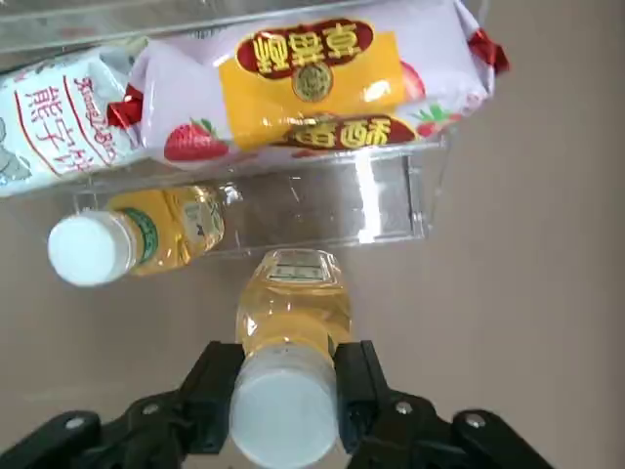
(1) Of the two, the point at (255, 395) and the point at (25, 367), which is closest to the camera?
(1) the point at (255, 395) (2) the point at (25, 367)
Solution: 1
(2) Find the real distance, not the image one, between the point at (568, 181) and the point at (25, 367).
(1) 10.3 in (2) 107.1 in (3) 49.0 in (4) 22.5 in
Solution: 4
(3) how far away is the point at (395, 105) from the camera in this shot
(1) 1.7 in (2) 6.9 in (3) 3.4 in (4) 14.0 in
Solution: 2
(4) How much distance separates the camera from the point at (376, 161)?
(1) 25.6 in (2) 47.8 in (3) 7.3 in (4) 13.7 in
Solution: 4
